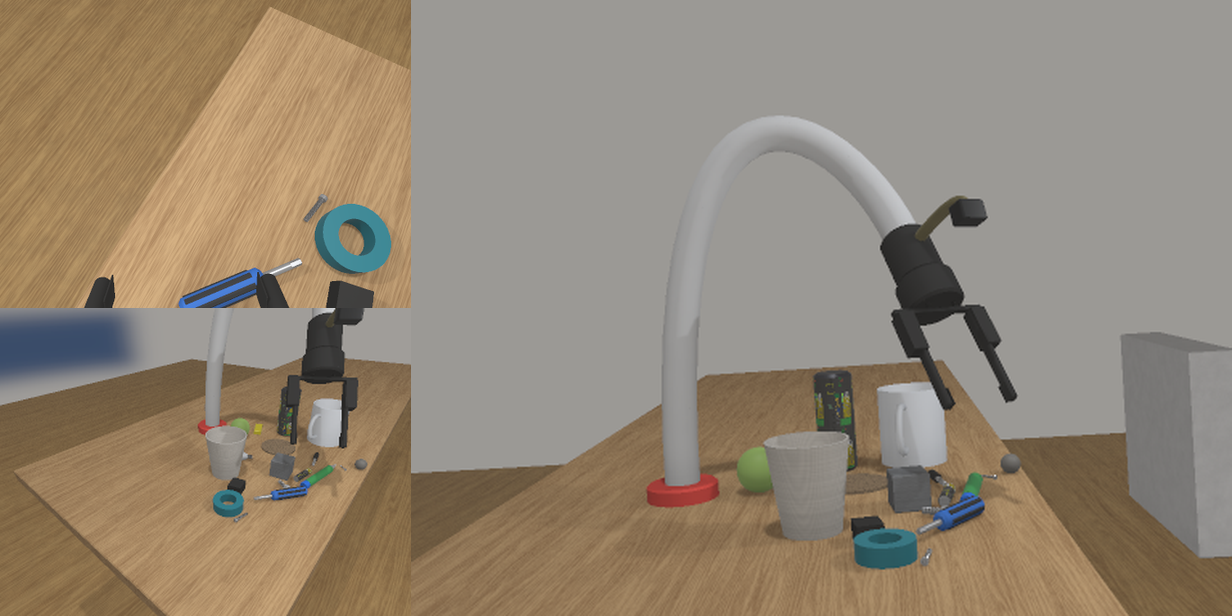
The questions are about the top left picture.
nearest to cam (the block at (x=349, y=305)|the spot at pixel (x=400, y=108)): block at (x=349, y=305)
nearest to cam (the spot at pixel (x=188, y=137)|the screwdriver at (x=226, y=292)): screwdriver at (x=226, y=292)
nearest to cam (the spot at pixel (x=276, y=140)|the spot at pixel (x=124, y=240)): spot at pixel (x=124, y=240)
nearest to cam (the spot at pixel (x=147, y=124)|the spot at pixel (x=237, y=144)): spot at pixel (x=237, y=144)
